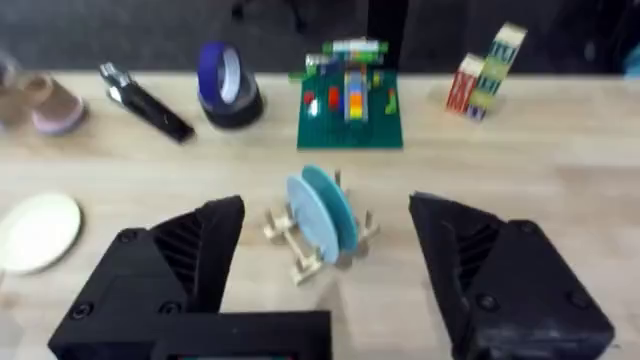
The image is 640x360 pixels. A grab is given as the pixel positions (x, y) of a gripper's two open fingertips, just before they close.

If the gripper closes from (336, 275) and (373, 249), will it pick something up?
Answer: No

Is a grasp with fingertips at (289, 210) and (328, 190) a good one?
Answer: Yes

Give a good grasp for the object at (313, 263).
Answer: [[248, 219], [318, 182]]

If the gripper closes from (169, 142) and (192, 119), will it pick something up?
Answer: No

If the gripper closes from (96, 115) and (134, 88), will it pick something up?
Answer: No

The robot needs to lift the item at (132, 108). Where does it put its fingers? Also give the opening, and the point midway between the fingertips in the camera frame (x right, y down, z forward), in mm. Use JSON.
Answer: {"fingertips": [[127, 113], [153, 92]], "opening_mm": 53, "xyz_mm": [-291, -115, 581]}

